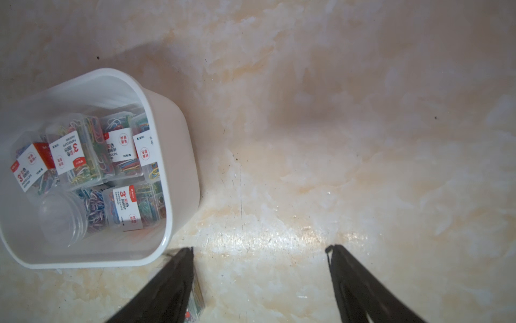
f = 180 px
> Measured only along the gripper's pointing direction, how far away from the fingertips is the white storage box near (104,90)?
122 mm.
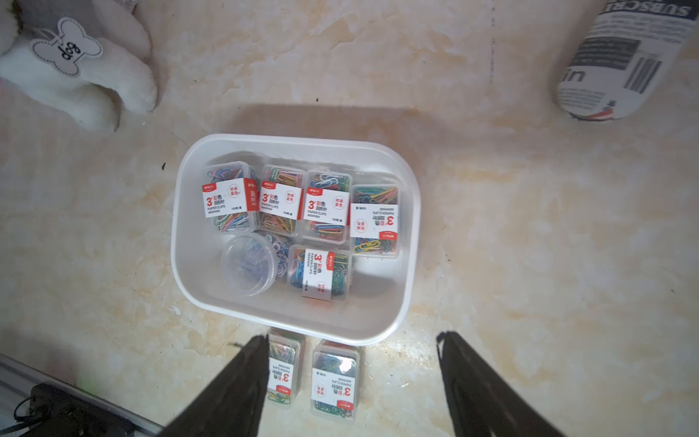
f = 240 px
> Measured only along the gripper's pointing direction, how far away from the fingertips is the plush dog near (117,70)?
268 mm.
